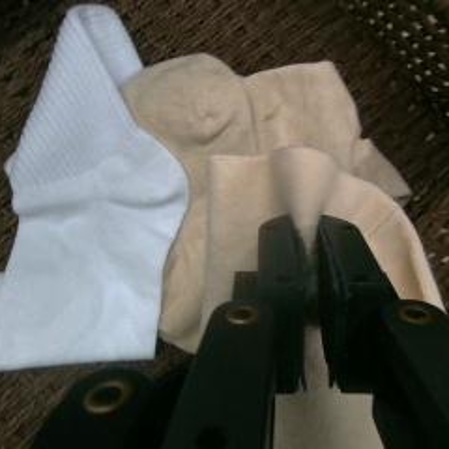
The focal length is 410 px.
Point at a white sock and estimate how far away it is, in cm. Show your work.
Location: (98, 182)
Opposite edges: (49, 363), (123, 29)
Size in pixels = sqrt((123 - 49)**2 + (363 - 29)**2) = 342 px
Physical size ~ 18.2 cm
Distance from the camera = focal length * physical size / size in pixels = 410 * 18.2 / 342 = 21.8 cm
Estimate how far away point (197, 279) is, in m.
0.223
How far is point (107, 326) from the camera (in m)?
0.210
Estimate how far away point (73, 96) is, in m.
0.201
